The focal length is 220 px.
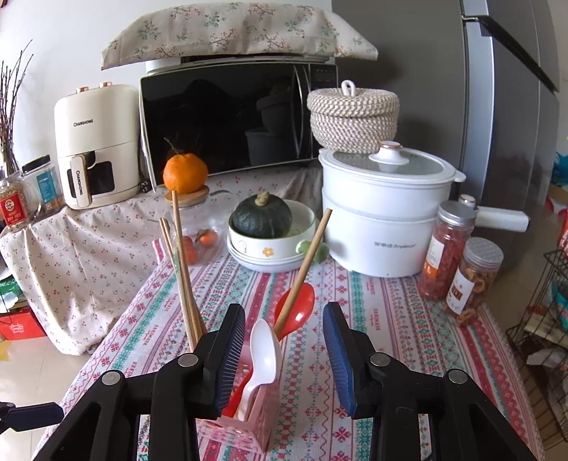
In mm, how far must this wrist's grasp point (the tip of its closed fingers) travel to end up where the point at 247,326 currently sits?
244

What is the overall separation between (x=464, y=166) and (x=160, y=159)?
2.253ft

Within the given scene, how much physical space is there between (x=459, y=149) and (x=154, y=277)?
0.71 meters

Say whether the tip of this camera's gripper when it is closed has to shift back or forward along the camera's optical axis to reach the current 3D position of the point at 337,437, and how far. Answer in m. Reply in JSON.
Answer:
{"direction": "forward", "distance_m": 0.078}

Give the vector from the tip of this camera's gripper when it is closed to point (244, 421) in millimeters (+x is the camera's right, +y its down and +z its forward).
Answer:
(-31, 96, 25)

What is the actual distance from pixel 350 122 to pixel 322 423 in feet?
1.40

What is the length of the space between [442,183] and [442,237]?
76 mm

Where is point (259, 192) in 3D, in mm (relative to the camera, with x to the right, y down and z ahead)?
(-67, -121, 670)

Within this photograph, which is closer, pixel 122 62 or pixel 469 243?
pixel 469 243

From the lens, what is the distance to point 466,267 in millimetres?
282

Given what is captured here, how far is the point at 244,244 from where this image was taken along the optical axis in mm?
418

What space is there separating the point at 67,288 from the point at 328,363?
68.7 cm

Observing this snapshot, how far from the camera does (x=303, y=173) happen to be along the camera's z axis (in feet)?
2.28

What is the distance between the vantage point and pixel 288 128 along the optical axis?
1.939ft

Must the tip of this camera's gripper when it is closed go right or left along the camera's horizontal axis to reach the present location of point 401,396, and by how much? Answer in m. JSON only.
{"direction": "right", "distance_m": 0.032}

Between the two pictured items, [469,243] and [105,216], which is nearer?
[469,243]

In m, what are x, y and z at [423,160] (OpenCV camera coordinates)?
(0.247, -0.139, 0.407)

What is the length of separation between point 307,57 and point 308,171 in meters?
0.31

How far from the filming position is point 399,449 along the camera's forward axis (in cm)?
4.1

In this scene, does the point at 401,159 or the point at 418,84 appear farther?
the point at 418,84

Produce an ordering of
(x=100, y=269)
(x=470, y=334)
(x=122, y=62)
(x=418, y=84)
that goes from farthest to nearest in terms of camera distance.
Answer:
(x=100, y=269) → (x=418, y=84) → (x=122, y=62) → (x=470, y=334)

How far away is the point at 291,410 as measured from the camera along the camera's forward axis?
0.24 meters

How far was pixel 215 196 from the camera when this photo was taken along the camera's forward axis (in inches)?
19.16

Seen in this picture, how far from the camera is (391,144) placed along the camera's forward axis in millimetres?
388

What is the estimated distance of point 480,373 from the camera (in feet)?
0.77

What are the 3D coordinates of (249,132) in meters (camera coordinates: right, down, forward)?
(-0.082, -0.241, 0.559)

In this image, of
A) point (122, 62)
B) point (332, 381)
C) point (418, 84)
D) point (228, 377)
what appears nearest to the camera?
point (228, 377)
